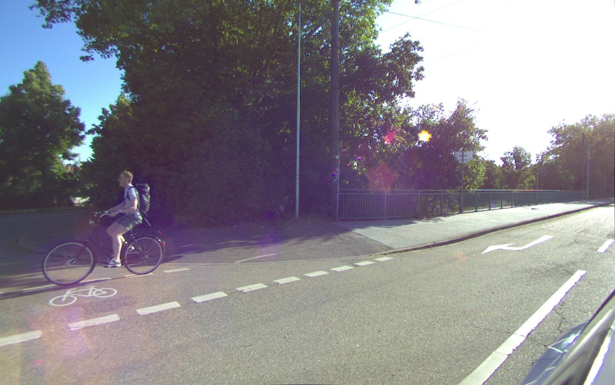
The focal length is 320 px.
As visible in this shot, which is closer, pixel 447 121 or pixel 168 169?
pixel 168 169

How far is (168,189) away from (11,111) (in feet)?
77.3

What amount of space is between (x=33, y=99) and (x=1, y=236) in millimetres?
19115

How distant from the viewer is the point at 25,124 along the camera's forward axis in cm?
2569

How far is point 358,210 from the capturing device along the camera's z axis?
13.8 metres

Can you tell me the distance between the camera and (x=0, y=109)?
24781 mm

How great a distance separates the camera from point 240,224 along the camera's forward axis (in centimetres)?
1211

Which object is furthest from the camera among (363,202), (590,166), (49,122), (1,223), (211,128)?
(590,166)

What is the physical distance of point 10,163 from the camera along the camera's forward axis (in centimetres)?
2581

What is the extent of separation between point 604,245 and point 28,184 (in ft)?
116

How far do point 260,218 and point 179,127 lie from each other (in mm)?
4511

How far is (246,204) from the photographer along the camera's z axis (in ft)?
39.8

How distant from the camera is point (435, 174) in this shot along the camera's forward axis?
18739 millimetres

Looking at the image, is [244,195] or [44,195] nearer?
[244,195]

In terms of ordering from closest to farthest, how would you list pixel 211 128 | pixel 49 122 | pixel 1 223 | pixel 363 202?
pixel 211 128, pixel 363 202, pixel 1 223, pixel 49 122

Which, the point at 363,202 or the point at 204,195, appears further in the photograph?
the point at 363,202

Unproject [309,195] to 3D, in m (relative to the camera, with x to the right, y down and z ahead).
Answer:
(0.28, 0.33, 15.65)

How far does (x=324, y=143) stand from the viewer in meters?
13.9

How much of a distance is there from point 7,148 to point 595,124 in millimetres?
83118

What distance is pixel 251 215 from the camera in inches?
498

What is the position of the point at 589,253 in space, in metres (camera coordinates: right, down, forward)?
(6.80, 1.48, 7.57)

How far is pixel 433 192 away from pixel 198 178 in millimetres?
13319

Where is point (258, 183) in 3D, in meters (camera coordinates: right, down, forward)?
(-1.76, -0.18, 12.33)
